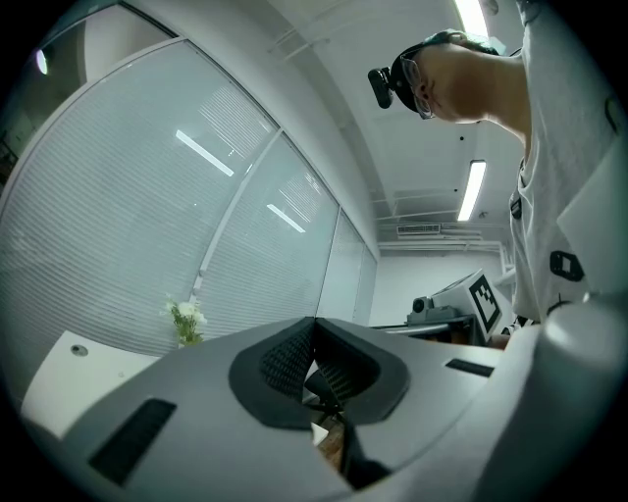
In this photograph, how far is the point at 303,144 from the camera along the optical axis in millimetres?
1208

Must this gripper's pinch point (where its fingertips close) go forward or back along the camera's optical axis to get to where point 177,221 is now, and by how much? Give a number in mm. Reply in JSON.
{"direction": "forward", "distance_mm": 416}

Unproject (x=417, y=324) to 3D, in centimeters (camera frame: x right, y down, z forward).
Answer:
(12.0, 8.7, 14.0)

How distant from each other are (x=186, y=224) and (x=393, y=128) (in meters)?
2.532

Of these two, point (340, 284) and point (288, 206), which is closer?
point (288, 206)

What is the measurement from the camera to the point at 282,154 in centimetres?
104.6

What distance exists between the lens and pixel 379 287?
10.827 ft

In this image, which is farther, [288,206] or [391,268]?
[391,268]

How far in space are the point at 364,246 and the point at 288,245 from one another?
1.886 metres

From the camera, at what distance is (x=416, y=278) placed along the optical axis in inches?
118.21

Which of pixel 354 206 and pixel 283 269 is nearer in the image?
pixel 283 269

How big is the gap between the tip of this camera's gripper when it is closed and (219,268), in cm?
77.7

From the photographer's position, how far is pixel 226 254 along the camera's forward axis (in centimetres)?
73.2

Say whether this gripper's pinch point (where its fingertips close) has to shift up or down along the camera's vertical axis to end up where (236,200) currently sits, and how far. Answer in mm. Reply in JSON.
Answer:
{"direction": "up", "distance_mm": 336}

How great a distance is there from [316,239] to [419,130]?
6.987 feet

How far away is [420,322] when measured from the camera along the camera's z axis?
137 mm

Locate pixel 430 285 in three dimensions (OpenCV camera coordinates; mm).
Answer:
(2616, 818, 2772)

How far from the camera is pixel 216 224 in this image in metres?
0.684

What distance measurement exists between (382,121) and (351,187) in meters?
1.063

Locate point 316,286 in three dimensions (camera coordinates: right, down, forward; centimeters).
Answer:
(2.5, 35.8, 138.8)

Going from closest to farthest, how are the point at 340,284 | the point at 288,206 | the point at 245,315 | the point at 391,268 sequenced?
the point at 245,315 < the point at 288,206 < the point at 340,284 < the point at 391,268

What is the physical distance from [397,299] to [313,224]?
2833mm

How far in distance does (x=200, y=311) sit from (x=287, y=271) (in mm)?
639

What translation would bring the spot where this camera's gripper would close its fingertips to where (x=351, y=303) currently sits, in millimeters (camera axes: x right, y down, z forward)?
(562, 760, 2001)

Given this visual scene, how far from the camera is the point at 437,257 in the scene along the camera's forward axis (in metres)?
2.975

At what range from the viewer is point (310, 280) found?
1.314 metres

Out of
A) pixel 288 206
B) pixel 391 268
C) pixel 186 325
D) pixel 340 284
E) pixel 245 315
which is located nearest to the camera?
pixel 186 325
